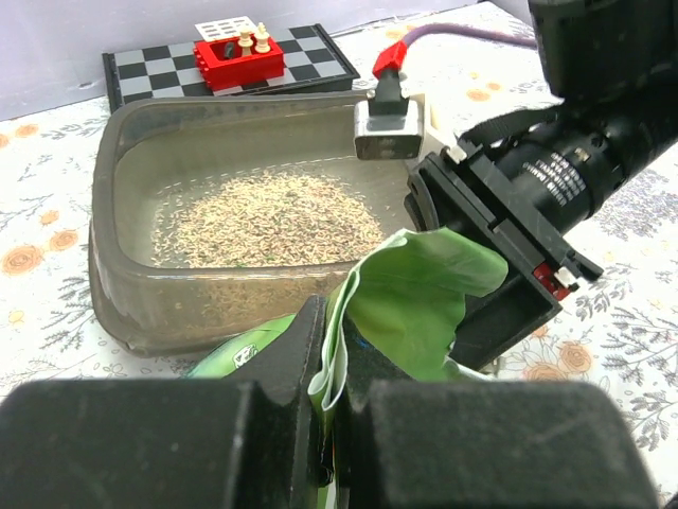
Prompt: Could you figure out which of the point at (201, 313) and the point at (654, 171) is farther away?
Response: point at (654, 171)

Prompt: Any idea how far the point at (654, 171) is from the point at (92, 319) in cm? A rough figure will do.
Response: 67

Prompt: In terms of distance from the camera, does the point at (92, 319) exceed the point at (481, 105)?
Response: No

